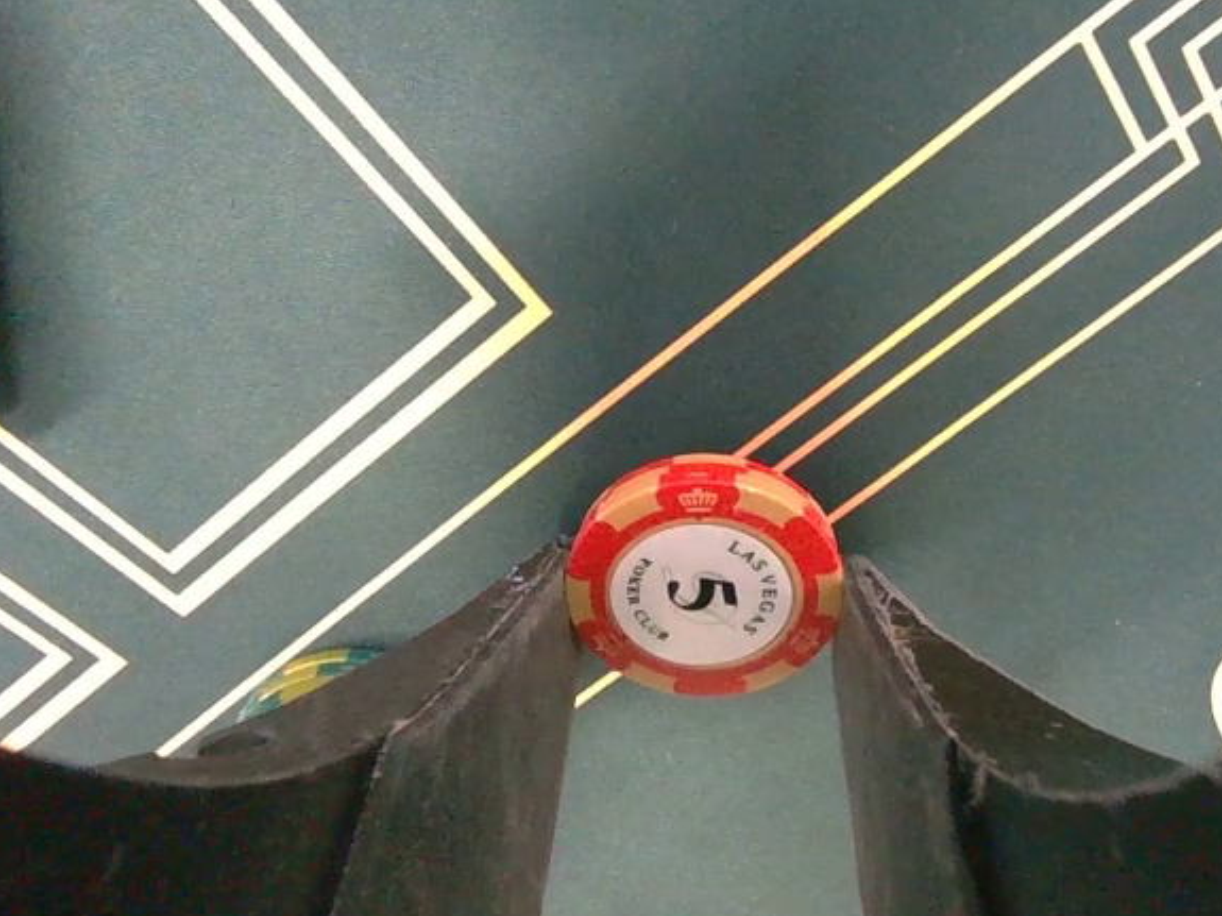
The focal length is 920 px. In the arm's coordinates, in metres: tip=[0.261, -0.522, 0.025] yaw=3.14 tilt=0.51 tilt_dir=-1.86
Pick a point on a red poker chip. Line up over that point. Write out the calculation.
Red poker chip: pixel (702, 574)
Going straight down, the gripper lands at: (704, 570)
Gap right in the image ≈ -0.002 m
Gap up in the image ≈ 0.008 m
Image right, in the arm's axes = (cos(yaw), sin(yaw)) = (cos(3.14), sin(3.14)) = (-1.000, 0.002)
Image up, in the arm's axes = (-sin(yaw), cos(yaw)) = (-0.002, -1.000)
Move = gap right · image right + gap up · image up = -0.002 · (-1.000, 0.002) + 0.008 · (-0.002, -1.000) = (0.002, -0.008) m
Goal = tip + move = (0.261, -0.522) + (0.002, -0.008) = (0.263, -0.530) m
Length of the move = √(0.002² + (-0.008)²) = 0.008 m
Lined up before moving (within 0.02 m)? 0.008 < 0.02, so yes
